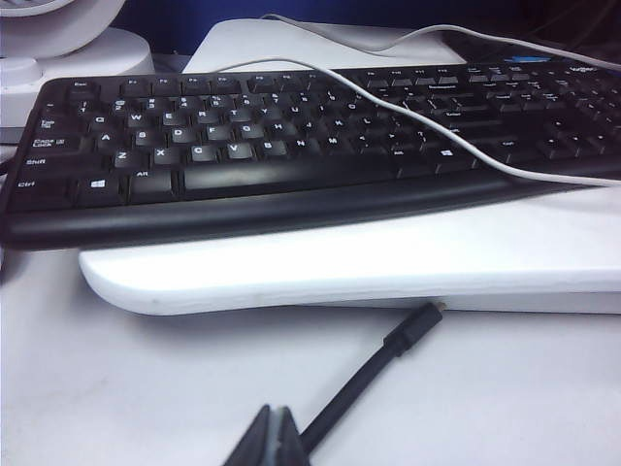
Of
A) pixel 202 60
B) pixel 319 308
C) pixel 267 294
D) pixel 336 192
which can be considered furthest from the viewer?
pixel 202 60

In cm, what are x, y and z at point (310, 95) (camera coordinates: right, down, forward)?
(-0.6, -9.2, 29.2)

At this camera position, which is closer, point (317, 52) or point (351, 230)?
point (351, 230)

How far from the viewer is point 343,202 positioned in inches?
8.75

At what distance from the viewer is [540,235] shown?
228 mm

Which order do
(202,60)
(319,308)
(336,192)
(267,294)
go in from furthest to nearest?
1. (202,60)
2. (319,308)
3. (336,192)
4. (267,294)

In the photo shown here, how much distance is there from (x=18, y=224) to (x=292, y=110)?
0.523ft

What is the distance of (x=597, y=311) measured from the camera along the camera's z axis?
9.56 inches

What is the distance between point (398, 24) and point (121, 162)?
0.445 metres

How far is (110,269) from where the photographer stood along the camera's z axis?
0.644 feet

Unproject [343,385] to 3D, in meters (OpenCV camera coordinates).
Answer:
(0.012, 0.075, 0.218)

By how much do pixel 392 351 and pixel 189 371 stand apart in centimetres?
10.3

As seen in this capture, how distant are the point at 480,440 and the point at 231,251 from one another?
14.3 centimetres

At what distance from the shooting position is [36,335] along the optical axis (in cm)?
23.4

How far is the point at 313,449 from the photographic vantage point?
19.5cm

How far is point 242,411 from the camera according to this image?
207 millimetres

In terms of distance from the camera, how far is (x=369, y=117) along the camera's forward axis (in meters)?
0.273

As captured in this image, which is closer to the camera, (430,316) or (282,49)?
(430,316)

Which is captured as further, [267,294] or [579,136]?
[579,136]

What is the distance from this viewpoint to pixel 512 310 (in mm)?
241

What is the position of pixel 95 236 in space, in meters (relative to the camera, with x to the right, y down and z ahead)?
(-0.099, 0.001, 0.197)

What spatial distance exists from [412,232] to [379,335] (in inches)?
2.39

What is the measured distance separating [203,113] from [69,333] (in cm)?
14.4
